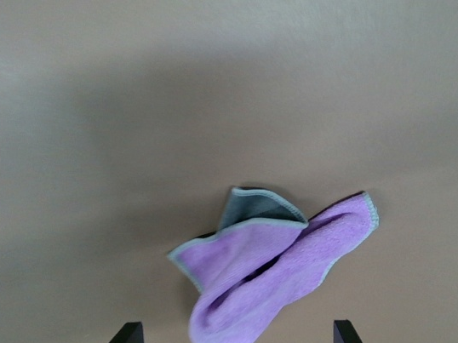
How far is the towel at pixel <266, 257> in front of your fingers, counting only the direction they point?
116 mm
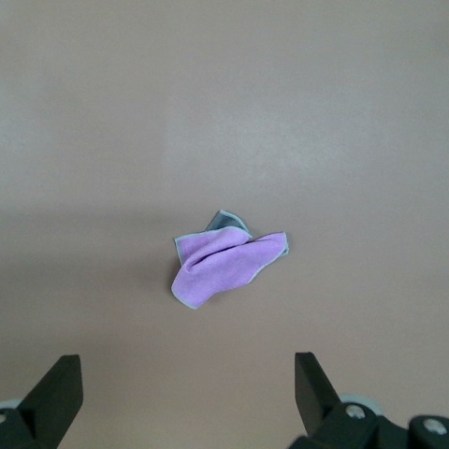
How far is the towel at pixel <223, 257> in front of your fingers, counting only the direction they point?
416 mm
